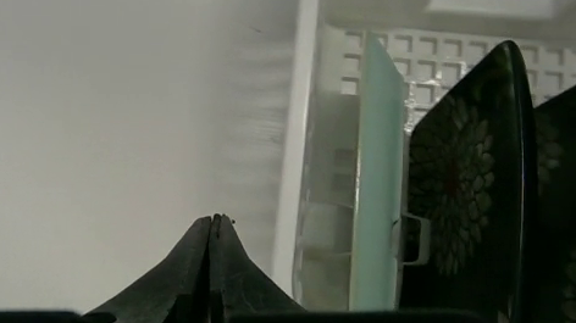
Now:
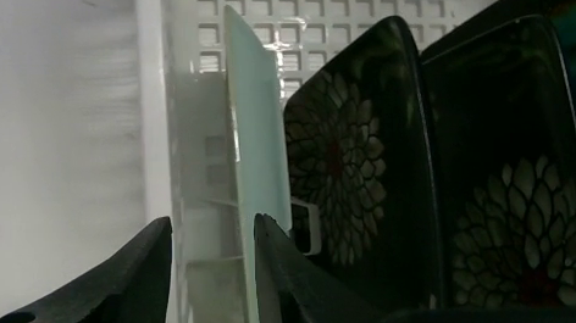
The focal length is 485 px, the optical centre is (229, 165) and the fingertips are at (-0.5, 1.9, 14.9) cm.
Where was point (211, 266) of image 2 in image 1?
[323, 260]
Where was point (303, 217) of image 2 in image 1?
[416, 232]
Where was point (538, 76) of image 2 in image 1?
out of view
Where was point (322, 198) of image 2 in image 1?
[436, 215]
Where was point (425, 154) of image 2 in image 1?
[520, 166]
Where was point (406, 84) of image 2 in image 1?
[513, 101]
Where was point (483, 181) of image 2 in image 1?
out of view
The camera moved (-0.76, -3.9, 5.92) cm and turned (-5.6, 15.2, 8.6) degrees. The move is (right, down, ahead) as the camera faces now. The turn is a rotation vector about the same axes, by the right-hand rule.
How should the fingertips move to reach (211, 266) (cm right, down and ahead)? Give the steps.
Same point in image 1: (323, 260)
Lens distortion: small
Corrected for the turn = (323, 260) rotated by (5.6, -15.2, -8.6) degrees = (202, 205)
Disparity in y = 205 - 266 = -61 px
Pixels from centre = 205 - 165 = 40 px
Depth = (focal length * move down - pixels from centre * move ahead) / disparity = (485 * (-3.9) - 40 * 5.92) / (-61) = (-1891.5 - 236.8) / (-61) = -2128.3 / (-61) = 34.9 cm
Right of the camera = (x - centre x) * depth / focal length = (211 - 229) * 34.9 / 485 = -1.3 cm
Down from the camera = (y - centre y) * depth / focal length = (266 - 165) * 34.9 / 485 = 7.3 cm
Offset = (right, down, depth) - fingertips = (-1.3, 7.3, 34.9) - (-0.5, 1.9, 14.9) = (-0.8, 5.4, 20.0) cm
Would closing now pinch that exact spot? no
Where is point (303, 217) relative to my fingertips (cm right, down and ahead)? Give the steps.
Same point in image 1: (416, 232)
Lens distortion: small
Corrected for the turn = (416, 232) rotated by (5.6, -15.2, -8.6) degrees = (282, 164)
Disparity in y = 164 - 217 = -53 px
Pixels from centre = 164 - 165 = -1 px
Depth = (focal length * move down - pixels from centre * move ahead) / disparity = (485 * (-3.9) - (-1) * 5.92) / (-53) = (-1891.5 - (-5.92)) / (-53) = -1885.58 / (-53) = 35.6 cm
Right of the camera = (x - centre x) * depth / focal length = (303 - 229) * 35.6 / 485 = 5.4 cm
Down from the camera = (y - centre y) * depth / focal length = (217 - 165) * 35.6 / 485 = 3.8 cm
Offset = (right, down, depth) - fingertips = (5.4, 3.8, 35.6) - (-0.5, 1.9, 14.9) = (5.9, 1.9, 20.7) cm
Would closing now pinch that exact spot? no
